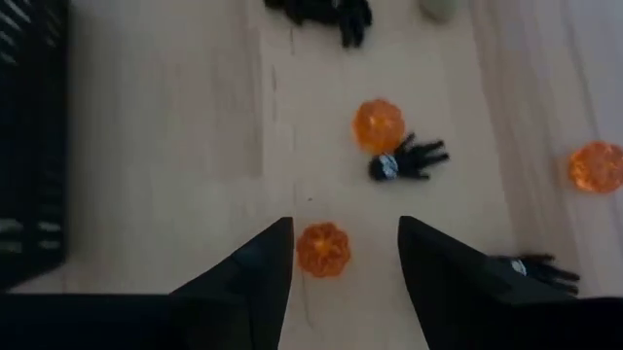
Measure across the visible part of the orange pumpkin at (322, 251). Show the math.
Physical span ≈ 2.3 cm
Edges: (319, 222), (326, 277)
Span in pixels = √((326 - 319)² + (277 - 222)²) = 55 px
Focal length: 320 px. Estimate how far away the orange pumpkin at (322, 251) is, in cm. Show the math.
Distance = focal length × physical span / span in pixels = 320 × 2.3 / 55 = 13.4 cm
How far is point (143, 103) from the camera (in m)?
0.14
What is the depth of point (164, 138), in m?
0.14
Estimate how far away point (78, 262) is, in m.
0.13
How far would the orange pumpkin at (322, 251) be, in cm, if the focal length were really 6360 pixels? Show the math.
Distance = focal length × physical span / span in pixels = 6360 × 2.3 / 55 = 266.0 cm
